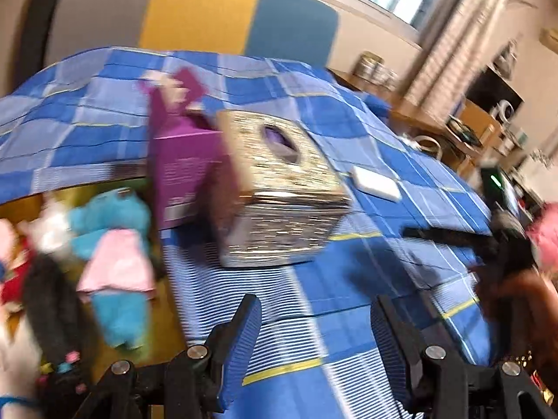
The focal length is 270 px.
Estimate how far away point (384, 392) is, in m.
0.23
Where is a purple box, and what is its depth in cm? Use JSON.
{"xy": [186, 148], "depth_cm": 21.3}
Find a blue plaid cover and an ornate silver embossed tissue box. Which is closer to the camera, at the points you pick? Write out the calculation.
Blue plaid cover: at (315, 417), depth ≈ 18.6 cm
Ornate silver embossed tissue box: at (278, 200), depth ≈ 21.9 cm
Depths: 18.6 < 21.9
Closer: blue plaid cover
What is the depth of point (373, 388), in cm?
22.3
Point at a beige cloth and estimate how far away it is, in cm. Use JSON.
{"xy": [453, 61], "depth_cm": 132.7}
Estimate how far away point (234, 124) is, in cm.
26.5
